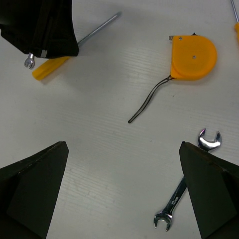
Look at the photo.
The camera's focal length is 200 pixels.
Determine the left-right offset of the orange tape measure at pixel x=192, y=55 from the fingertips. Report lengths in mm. Roughly 87 millimetres to the right.
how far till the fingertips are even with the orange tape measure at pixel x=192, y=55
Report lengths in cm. Looks like 14 centimetres.
